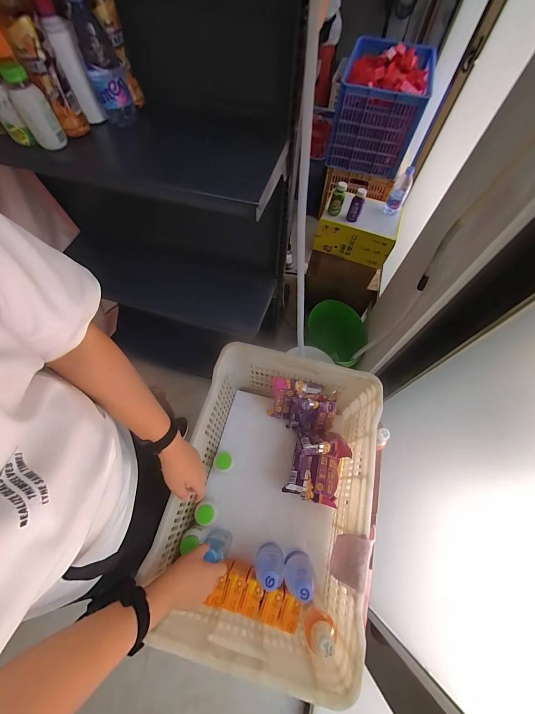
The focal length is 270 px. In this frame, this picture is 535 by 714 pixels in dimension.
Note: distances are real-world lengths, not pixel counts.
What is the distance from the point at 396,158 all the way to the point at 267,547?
211.2 cm

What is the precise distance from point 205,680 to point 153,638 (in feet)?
3.491

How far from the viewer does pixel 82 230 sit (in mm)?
1048

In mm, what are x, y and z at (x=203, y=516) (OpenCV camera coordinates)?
(-155, 383, 652)

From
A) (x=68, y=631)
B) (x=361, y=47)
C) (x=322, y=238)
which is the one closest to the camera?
(x=68, y=631)

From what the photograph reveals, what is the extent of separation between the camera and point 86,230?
1.050 metres

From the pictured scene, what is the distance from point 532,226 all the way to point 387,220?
871mm

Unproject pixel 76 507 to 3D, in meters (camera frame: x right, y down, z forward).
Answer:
(-0.190, 0.150, 0.270)

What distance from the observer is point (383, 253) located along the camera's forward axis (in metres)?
1.259

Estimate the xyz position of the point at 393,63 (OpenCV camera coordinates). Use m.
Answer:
(0.741, -1.717, 1.588)

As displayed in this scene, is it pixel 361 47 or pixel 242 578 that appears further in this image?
pixel 361 47

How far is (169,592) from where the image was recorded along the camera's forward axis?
468 mm

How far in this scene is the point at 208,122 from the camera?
2.356 ft

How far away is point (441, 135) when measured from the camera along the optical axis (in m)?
1.488

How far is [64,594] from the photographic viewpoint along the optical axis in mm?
387

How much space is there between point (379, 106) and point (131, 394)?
191.4 centimetres

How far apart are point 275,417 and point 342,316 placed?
84.6 cm

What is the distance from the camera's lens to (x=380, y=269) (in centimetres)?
149.4

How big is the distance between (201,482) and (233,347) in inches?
12.47

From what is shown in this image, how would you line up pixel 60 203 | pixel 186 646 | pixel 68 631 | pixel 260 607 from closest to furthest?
pixel 68 631 < pixel 186 646 < pixel 260 607 < pixel 60 203

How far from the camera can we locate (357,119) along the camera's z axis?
153.8 centimetres

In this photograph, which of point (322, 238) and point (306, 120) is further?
point (322, 238)
